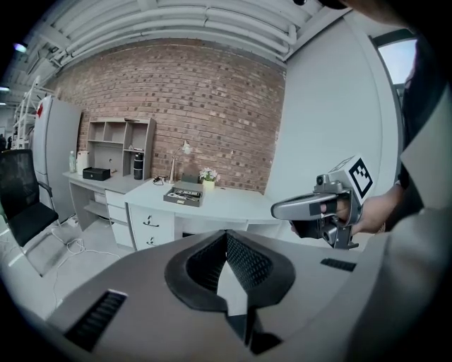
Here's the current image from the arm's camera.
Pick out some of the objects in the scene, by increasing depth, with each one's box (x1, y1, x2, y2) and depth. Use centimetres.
gray tool box: [163, 181, 203, 207], 76.5 cm
black bottle: [133, 153, 143, 180], 84.9 cm
desk lamp: [168, 141, 191, 184], 87.2 cm
potted white flower: [199, 168, 220, 191], 100.1 cm

